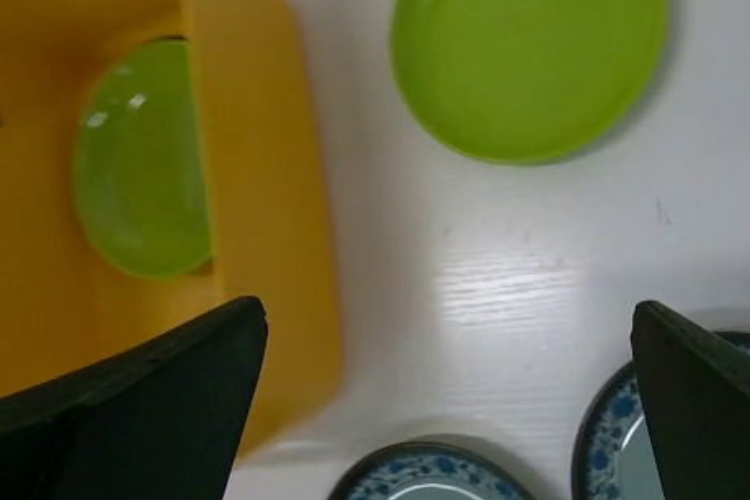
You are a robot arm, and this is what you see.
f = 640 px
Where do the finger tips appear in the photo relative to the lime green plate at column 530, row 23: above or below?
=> below
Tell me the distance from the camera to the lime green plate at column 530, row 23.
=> around 35.0 cm
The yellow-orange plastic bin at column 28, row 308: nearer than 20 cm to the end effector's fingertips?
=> no
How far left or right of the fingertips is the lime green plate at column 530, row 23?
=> right: 3.7 cm
